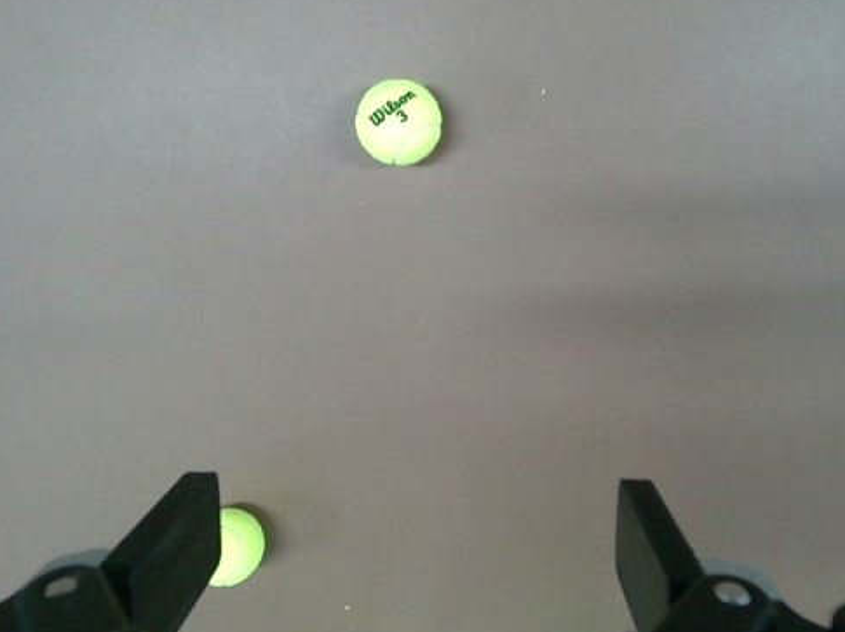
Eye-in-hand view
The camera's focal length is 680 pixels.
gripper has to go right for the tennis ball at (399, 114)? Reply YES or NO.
NO
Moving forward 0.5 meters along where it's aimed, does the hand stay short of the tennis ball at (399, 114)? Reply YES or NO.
NO
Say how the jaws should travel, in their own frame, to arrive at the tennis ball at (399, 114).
left: 0.038 meters, up: 0.144 meters, forward: 0.369 meters
